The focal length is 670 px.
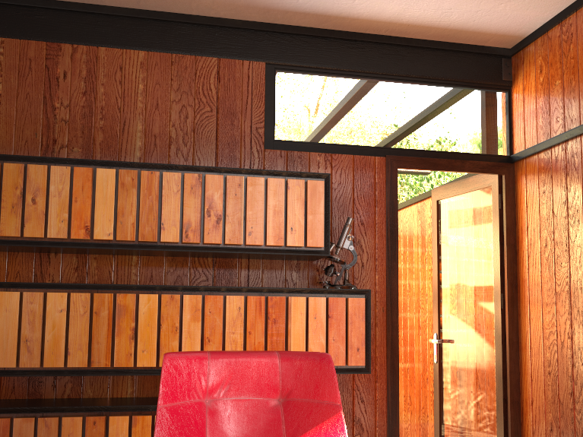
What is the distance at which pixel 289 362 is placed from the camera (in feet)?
7.29

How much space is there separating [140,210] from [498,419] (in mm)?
2213

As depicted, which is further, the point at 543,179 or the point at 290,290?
the point at 543,179

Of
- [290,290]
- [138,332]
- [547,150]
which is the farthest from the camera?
[547,150]

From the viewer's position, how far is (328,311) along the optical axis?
3066 millimetres

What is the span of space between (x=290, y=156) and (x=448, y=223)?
1267 millimetres

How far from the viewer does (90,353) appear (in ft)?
9.34

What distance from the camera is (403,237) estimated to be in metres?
5.28

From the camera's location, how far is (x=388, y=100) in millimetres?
3649

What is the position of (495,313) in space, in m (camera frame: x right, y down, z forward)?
(1.13, 0.53, 3.70)

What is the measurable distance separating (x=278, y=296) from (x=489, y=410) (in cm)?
152

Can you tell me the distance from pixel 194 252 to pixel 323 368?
1086 millimetres

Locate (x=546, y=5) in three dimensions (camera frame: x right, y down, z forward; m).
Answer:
(1.23, -1.03, 3.29)

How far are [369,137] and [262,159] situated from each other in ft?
1.96

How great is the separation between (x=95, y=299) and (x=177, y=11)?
4.92ft

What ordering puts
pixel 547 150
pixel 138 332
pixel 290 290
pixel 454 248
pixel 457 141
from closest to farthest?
pixel 138 332 < pixel 290 290 < pixel 547 150 < pixel 457 141 < pixel 454 248

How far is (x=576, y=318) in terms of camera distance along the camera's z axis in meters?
3.11

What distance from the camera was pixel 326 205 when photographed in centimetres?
316

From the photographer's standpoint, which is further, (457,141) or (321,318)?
(457,141)

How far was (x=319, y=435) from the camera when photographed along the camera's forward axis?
2076 millimetres

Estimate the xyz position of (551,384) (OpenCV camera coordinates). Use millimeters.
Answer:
(1278, 814, 3275)

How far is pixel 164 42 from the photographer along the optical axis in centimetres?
340

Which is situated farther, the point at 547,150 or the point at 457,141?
the point at 457,141
